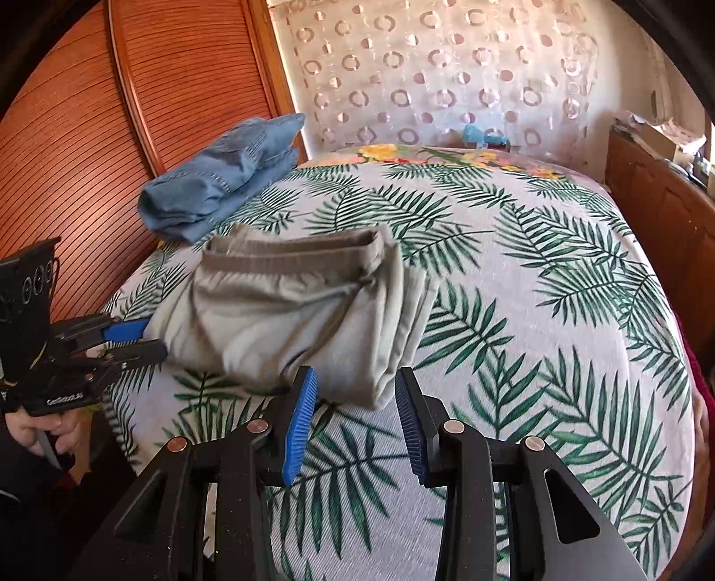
Q1. Identify whichever of the spot at pixel x=149, y=342 and the spot at pixel x=268, y=436 lies farther from the camera.
A1. the spot at pixel x=149, y=342

Q2. camera distance: the spot at pixel x=344, y=524 less than the spot at pixel x=196, y=280?
A2. yes

Q3. Find the distance between the spot at pixel x=142, y=390 and the camera.
A3. 20.2 cm

